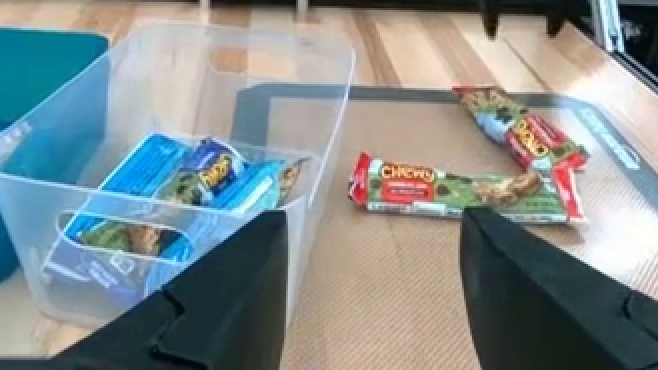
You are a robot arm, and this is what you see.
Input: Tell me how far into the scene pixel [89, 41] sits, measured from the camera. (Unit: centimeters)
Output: The camera is separated from pixel [89, 41] by 42.0 cm.
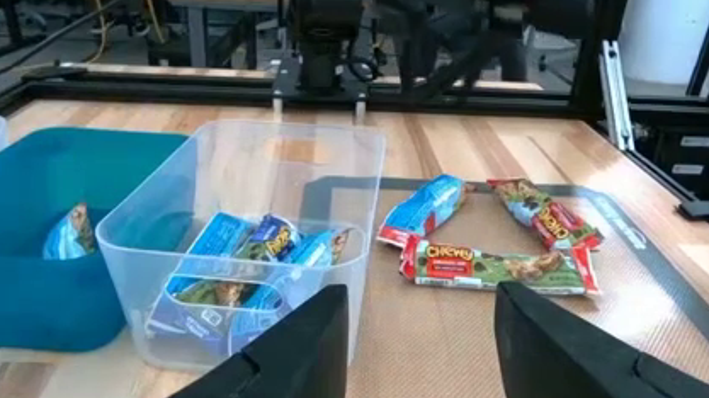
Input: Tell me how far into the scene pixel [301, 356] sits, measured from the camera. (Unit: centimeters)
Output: The camera is separated from pixel [301, 356] by 7.3 cm.
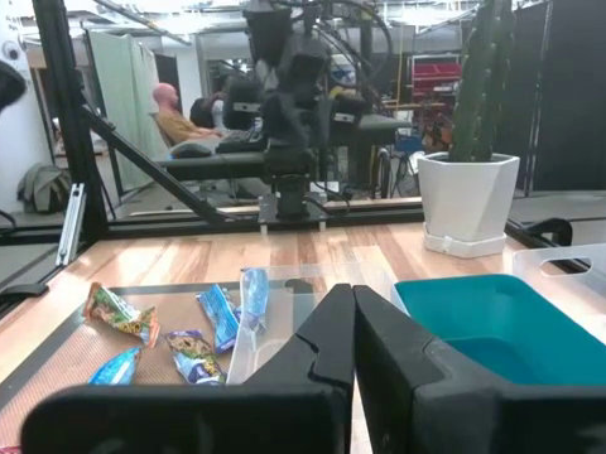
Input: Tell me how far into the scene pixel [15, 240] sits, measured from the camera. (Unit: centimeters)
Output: The camera is separated from pixel [15, 240] by 74.7 cm.
